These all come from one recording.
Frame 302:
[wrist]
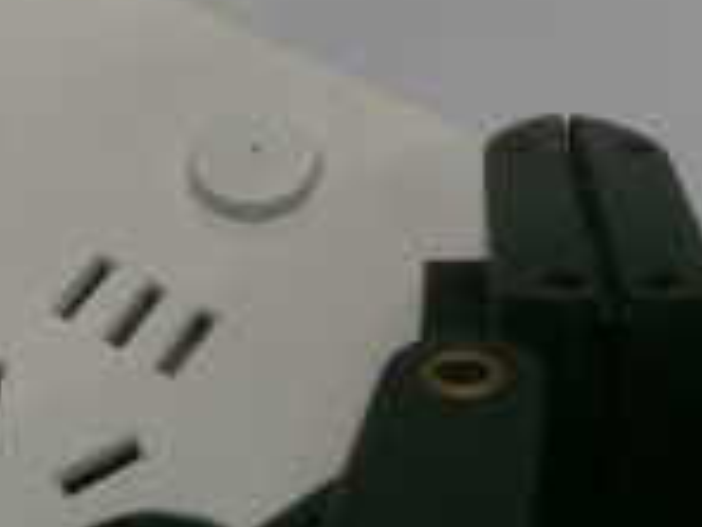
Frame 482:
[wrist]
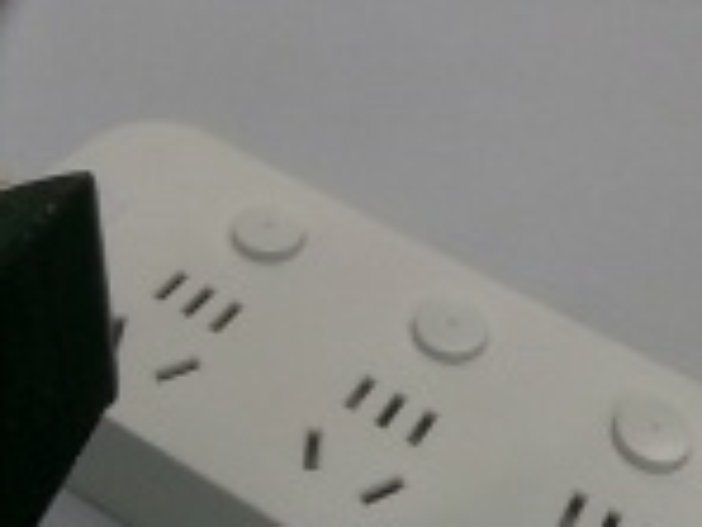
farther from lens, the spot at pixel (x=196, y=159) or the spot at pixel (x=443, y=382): The spot at pixel (x=196, y=159).
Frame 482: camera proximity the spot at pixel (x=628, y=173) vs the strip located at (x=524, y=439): The strip located at (x=524, y=439).
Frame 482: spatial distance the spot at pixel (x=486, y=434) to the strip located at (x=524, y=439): 0.3 inches.
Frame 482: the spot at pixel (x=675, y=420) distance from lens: 7.3 inches.
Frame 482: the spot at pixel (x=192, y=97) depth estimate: 11.2 inches.
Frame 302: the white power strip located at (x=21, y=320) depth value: 4.3 inches.
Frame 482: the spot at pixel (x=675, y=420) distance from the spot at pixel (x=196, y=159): 4.4 inches.
